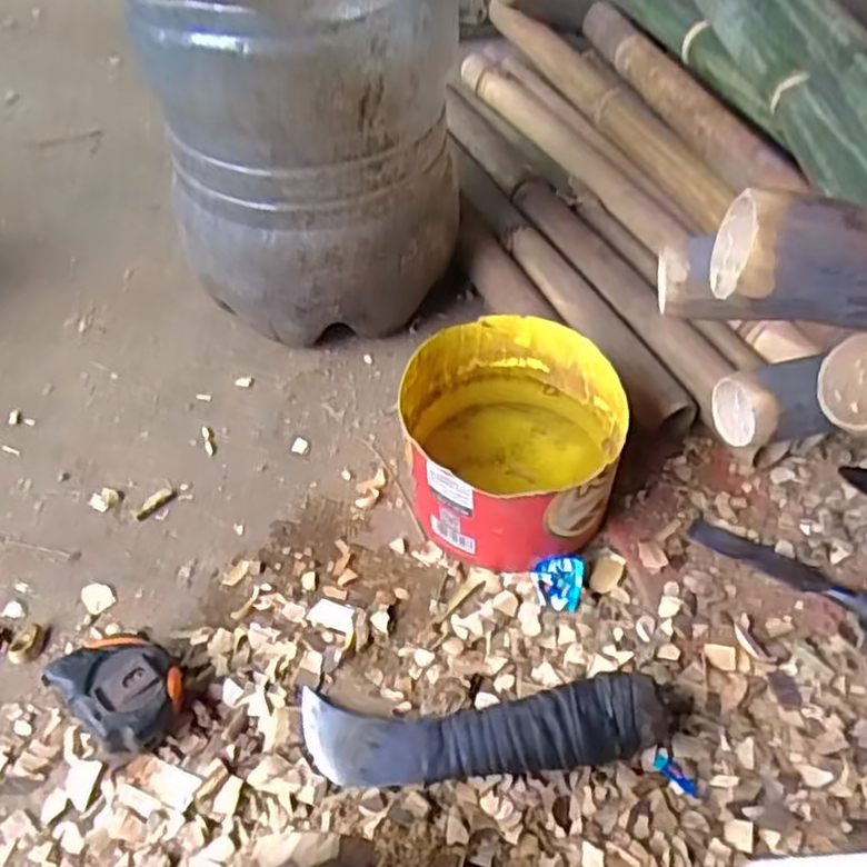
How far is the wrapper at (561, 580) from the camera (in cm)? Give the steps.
Opposite edges: (558, 556), (558, 611)
Physical size ≈ 3.7 cm
Size in the image = 611 − 556 = 55 px
Focal length ≈ 780 px
Depth = focal length × physical size ÷ size in the image = 780 × 3.7 ÷ 55 = 52.5 cm
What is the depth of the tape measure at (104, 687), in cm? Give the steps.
Opposite edges: (74, 649), (157, 742)
Physical size ≈ 7.5 cm
Size in the image = √((157 − 74)² + (742 − 649)²) = 125 px
Depth = focal length × physical size ÷ size in the image = 780 × 7.5 ÷ 125 = 46.8 cm
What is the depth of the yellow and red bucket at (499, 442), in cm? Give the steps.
Opposite edges: (513, 314), (513, 572)
Physical size ≈ 18.6 cm
Size in the image = 572 − 314 = 258 px
Depth = focal length × physical size ÷ size in the image = 780 × 18.6 ÷ 258 = 56.2 cm
